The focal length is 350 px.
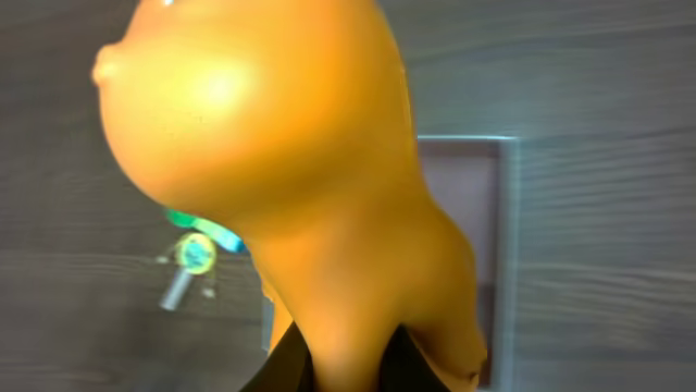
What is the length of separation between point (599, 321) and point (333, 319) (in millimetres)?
344

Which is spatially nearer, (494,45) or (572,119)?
(572,119)

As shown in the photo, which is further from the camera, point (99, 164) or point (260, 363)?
point (99, 164)

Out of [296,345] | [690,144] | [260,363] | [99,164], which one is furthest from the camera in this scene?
[99,164]

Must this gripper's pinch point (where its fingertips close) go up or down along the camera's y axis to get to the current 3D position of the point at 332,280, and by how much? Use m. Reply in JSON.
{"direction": "up", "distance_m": 0.017}

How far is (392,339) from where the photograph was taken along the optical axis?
0.072m

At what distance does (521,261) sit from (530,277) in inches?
0.62

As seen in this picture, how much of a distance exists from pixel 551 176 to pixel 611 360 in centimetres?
17.0

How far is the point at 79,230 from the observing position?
0.513 metres

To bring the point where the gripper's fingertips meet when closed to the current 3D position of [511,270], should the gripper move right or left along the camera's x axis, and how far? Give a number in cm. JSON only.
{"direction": "right", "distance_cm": 16.0}

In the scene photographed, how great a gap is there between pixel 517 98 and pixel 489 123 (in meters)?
0.035

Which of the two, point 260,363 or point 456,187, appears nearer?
point 456,187

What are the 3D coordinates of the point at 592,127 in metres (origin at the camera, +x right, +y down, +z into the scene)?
(0.229, -0.062, 0.324)

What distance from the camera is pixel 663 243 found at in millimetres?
302

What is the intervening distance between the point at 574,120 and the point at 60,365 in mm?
727

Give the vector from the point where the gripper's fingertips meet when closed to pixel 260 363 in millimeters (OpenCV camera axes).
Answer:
(-99, 163, 317)

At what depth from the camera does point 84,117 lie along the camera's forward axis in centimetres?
52.6

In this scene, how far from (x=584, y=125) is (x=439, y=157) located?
0.133 m

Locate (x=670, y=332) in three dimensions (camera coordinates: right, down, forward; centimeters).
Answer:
(27.6, 11.7, 29.7)

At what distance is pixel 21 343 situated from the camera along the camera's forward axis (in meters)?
0.535

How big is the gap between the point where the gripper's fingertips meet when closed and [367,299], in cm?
2.5

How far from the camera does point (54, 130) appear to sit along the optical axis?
21.42 inches

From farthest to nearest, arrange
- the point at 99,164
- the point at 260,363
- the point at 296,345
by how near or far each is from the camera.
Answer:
the point at 99,164, the point at 260,363, the point at 296,345

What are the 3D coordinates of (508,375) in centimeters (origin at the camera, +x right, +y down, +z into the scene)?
(15.5, 17.1, 33.2)

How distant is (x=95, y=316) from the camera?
494 mm

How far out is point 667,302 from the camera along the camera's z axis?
299 mm

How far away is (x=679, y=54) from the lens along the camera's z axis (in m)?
0.307
